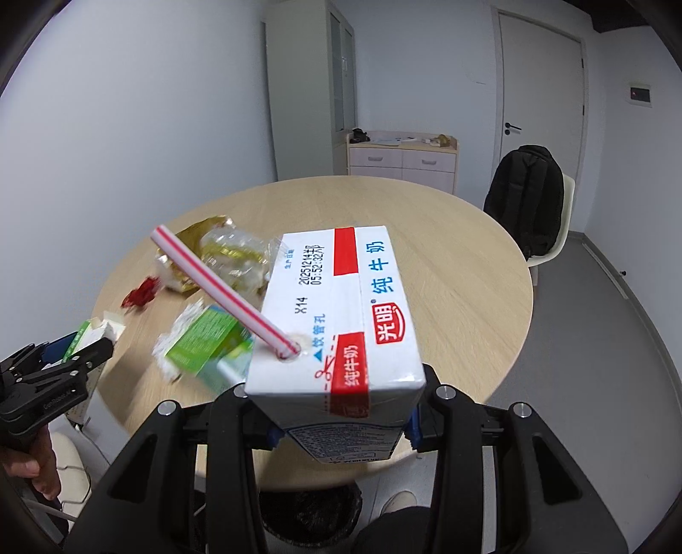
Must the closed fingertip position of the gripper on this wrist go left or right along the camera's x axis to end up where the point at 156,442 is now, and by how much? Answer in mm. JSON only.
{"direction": "left", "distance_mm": 55}

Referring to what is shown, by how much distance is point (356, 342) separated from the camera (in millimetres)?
64

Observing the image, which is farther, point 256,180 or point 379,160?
point 379,160

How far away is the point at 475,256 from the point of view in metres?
0.37

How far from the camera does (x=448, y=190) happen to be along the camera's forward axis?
1.71 meters

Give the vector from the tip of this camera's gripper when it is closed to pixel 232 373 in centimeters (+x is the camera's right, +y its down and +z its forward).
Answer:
(-8.7, 3.6, 4.5)

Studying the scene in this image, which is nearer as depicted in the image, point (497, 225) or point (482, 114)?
point (497, 225)

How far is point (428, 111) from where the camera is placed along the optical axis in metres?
1.80

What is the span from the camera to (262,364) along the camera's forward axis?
0.06 m

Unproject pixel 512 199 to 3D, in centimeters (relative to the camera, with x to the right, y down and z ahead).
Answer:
(66.8, -31.5, 87.5)

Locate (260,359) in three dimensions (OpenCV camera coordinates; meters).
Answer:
(-0.022, 0.021, 0.063)

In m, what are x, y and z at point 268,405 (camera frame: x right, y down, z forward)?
(-0.020, 0.033, 0.060)

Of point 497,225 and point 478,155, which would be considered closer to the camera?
point 497,225

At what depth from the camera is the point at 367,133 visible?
1835 mm

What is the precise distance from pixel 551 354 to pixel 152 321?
149.9 centimetres

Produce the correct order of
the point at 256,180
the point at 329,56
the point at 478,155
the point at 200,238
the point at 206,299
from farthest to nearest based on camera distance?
the point at 478,155
the point at 256,180
the point at 329,56
the point at 200,238
the point at 206,299

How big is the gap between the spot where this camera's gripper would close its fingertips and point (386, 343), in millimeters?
69

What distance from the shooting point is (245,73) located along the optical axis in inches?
41.87

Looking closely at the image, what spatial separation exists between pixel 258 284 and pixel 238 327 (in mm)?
80

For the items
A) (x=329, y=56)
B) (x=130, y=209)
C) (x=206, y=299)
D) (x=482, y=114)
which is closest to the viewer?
(x=206, y=299)

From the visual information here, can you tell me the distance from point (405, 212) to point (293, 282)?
48.0 cm

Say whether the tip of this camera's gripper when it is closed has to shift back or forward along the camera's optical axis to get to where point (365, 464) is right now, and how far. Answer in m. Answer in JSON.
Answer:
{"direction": "forward", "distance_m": 0.023}

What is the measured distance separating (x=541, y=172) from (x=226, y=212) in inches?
41.99

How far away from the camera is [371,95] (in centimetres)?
183.9

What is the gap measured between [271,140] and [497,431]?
5.910 ft

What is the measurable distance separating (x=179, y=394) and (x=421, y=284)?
0.30 m

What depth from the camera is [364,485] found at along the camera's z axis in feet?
2.13
